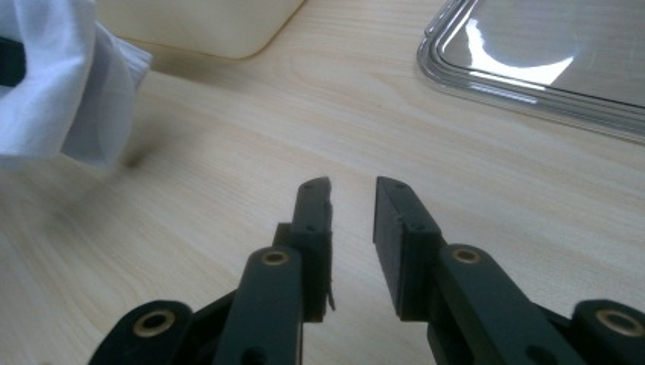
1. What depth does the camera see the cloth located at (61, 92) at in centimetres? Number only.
16.0
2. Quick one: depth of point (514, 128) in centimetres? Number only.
16.7
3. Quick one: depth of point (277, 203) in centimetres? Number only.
18.5
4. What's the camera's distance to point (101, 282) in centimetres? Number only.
19.2
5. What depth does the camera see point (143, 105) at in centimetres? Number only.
26.9
